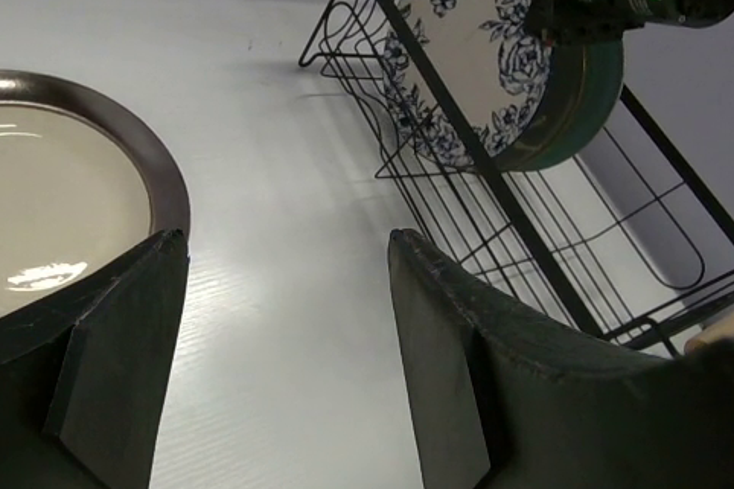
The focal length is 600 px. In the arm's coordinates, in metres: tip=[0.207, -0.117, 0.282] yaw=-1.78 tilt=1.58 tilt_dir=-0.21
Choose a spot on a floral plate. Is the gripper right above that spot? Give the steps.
Floral plate: pixel (465, 51)
Where the gripper would land: (87, 480)
Gap right in the image ≈ 0.228 m
Gap up in the image ≈ 0.345 m
Image right, in the arm's axes = (cos(yaw), sin(yaw)) = (cos(-1.78), sin(-1.78)) = (-0.208, -0.978)
Image up, in the arm's axes = (-sin(yaw), cos(yaw)) = (0.978, -0.208)
Move = gap right · image right + gap up · image up = 0.228 · (-0.208, -0.978) + 0.345 · (0.978, -0.208) = (0.290, -0.295) m
New position = tip + move = (0.207, -0.117) + (0.290, -0.295) = (0.497, -0.412) m
Length of the move = √(0.290² + (-0.295)²) = 0.414 m
Lined up (within 0.02 m)? 0.414 ≥ 0.02, so no
